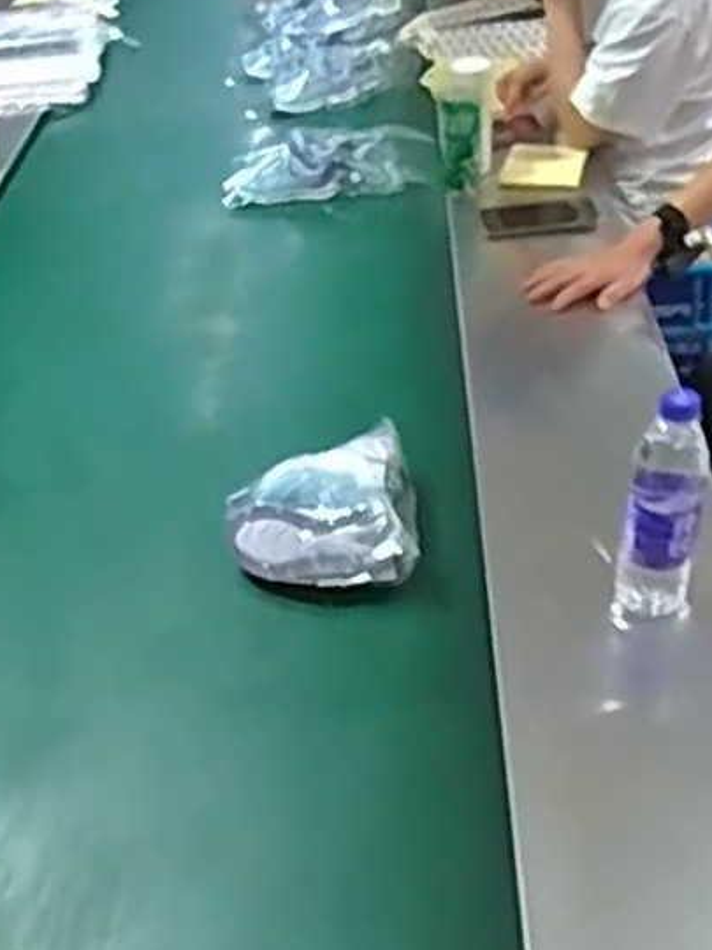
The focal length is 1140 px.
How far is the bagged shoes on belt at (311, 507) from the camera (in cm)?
121.3
